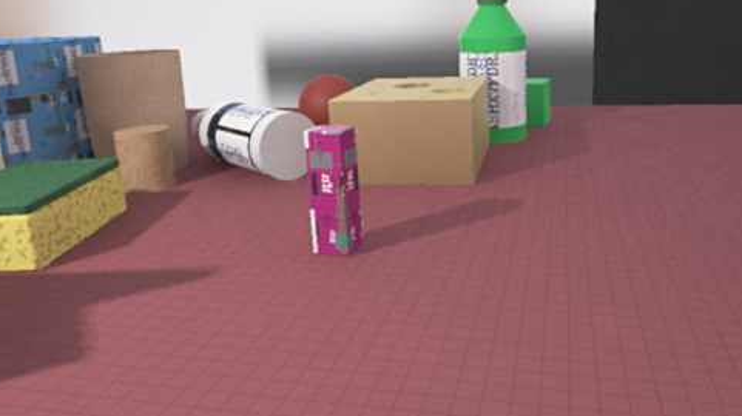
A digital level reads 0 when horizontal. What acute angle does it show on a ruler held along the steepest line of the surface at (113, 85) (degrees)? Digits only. 89
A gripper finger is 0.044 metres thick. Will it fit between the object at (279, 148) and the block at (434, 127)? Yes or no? No.
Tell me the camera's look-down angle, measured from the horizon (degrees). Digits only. 18
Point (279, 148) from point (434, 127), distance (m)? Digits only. 0.126
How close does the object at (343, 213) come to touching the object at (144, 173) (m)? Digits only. 0.198
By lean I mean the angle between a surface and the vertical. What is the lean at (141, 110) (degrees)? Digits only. 2
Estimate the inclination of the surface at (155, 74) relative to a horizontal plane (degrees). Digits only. 90
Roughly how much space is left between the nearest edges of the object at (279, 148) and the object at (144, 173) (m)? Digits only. 0.040
